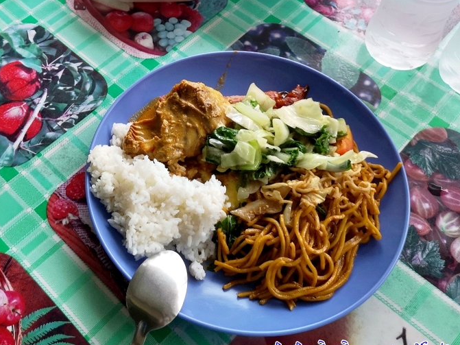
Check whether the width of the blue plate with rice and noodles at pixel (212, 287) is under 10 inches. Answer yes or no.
yes
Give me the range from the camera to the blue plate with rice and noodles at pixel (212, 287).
18.7 inches
